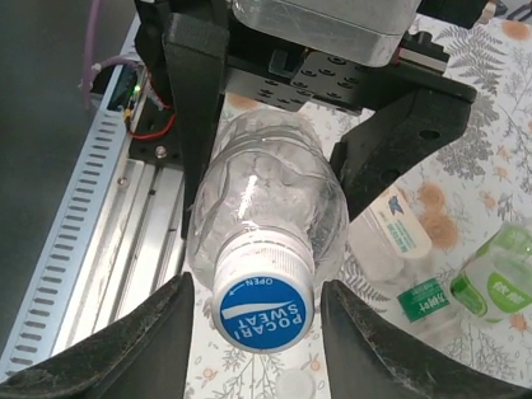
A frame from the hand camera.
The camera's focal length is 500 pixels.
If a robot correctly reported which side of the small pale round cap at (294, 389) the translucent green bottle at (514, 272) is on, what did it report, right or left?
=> Right.
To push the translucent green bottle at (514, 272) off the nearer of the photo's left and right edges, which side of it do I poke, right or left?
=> Left.
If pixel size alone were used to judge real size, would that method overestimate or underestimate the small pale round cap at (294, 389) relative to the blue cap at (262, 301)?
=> Underestimate.
